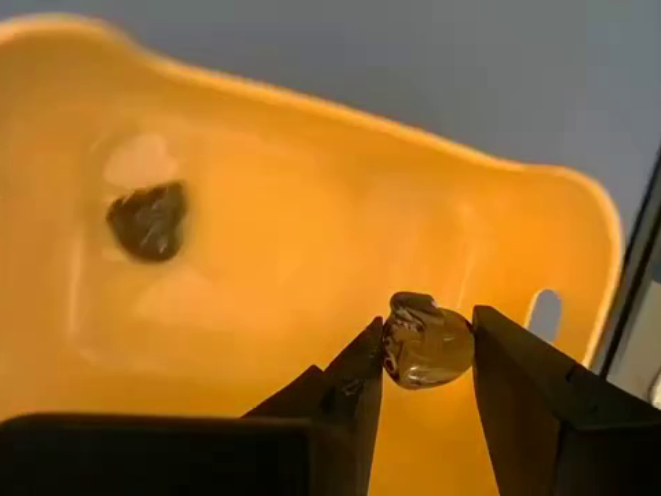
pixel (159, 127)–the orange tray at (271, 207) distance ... 4.0 cm
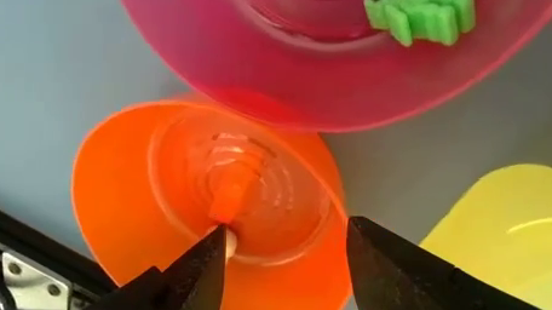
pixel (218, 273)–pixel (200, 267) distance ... 1.6 cm
